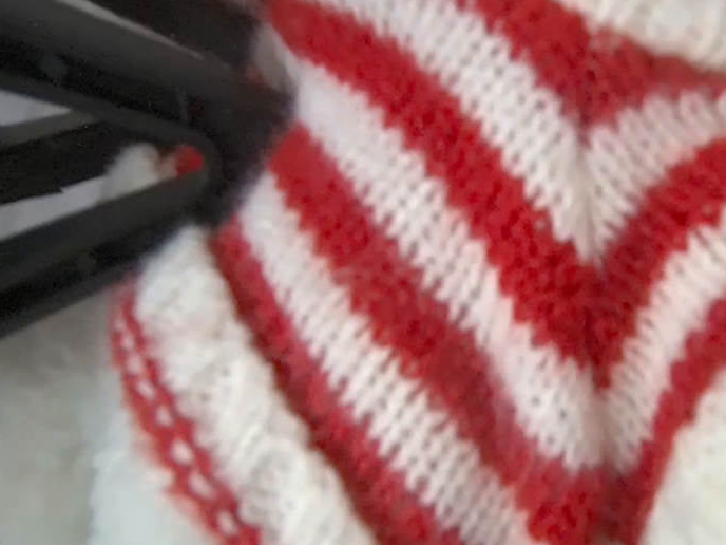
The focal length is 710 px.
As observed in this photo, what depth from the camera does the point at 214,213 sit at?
0.365 ft

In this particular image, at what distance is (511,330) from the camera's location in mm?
73

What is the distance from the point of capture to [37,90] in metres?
0.097

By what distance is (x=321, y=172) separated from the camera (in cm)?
8.5

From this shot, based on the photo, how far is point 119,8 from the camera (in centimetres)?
13.4

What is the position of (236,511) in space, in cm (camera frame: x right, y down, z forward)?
(-1.2, 2.4, 8.4)

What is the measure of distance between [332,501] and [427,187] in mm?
33

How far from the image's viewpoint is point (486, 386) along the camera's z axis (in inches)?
2.97

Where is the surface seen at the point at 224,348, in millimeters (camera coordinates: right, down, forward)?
(-14, 8, 86)

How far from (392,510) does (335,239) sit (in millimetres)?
28

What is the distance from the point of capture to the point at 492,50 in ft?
0.239

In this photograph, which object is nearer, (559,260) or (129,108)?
(559,260)

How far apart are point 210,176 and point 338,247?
3.4cm

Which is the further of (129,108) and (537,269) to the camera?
(129,108)

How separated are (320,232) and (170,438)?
1.05 inches

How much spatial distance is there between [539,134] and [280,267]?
3.3cm

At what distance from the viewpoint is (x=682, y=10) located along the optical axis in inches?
2.63

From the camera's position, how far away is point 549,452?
0.073 meters

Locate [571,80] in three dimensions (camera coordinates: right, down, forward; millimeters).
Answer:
(21, -18, 70)
